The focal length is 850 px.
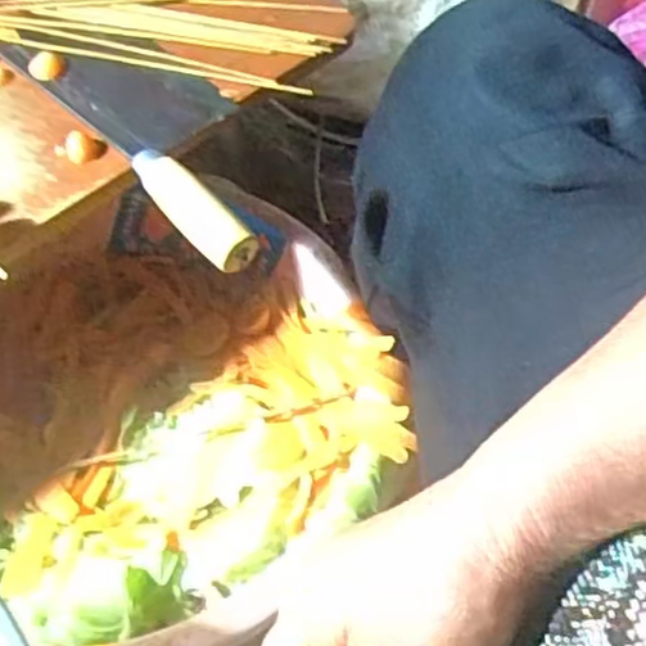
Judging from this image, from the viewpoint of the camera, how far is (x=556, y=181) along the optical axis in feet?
1.071

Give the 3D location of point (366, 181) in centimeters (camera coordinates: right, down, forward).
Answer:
(2.1, -6.9, 41.1)

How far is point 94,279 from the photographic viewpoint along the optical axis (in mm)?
711

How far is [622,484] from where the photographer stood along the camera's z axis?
0.870 ft

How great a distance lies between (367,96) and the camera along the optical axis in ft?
2.700

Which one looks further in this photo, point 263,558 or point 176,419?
point 176,419

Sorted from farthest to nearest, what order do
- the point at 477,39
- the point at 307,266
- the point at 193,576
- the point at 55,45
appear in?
1. the point at 307,266
2. the point at 55,45
3. the point at 193,576
4. the point at 477,39

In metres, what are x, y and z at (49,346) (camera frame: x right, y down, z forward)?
(-0.214, 0.018, 0.670)

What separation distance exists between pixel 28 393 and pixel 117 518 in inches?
5.10

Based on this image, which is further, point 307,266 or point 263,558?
point 307,266

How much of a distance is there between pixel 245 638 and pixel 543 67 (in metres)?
0.341

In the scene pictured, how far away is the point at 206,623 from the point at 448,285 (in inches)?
9.94

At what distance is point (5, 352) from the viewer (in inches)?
25.85

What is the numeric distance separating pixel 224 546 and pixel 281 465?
0.064 m

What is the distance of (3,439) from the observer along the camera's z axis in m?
0.598

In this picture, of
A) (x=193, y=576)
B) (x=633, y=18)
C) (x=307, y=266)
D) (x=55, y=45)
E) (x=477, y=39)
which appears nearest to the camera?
(x=477, y=39)

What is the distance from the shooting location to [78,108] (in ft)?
1.857

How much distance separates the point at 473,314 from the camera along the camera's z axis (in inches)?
14.41

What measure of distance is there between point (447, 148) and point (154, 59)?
32.2 cm

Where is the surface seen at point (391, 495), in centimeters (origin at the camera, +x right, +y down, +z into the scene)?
(4.4, 11.0, 54.5)

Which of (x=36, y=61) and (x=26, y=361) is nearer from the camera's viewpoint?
(x=36, y=61)

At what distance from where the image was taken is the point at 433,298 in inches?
15.13

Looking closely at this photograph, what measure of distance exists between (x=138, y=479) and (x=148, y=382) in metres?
0.089
